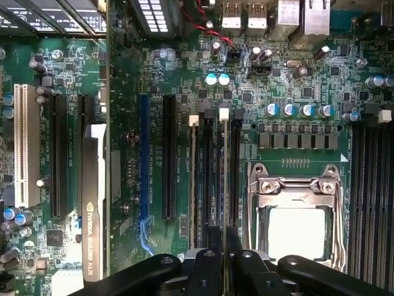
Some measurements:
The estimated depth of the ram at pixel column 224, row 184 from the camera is 189 millimeters.
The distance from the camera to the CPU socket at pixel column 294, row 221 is 192 millimeters.
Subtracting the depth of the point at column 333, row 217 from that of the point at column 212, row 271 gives -100 millimeters.
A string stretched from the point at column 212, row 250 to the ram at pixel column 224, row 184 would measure 78 millimeters.
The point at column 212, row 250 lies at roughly 115 millimeters from the camera.
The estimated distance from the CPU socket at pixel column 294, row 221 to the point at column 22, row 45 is 241 millimeters.
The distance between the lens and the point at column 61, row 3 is 152 millimeters.
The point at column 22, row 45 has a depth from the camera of 196 millimeters.
